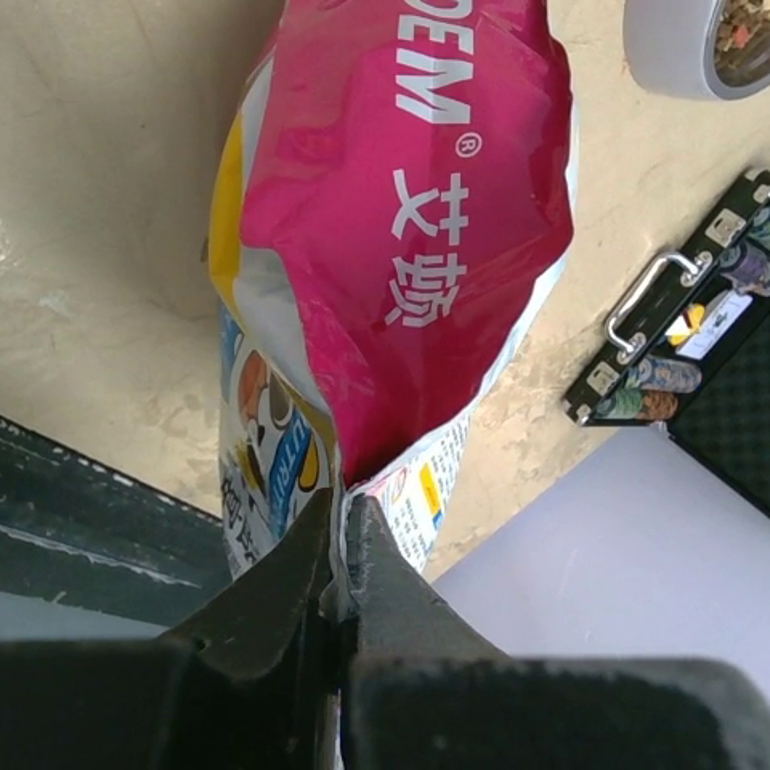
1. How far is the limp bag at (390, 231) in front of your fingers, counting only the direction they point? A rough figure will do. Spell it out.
Four centimetres.
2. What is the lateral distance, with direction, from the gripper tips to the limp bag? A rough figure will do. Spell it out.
Right: one centimetre.
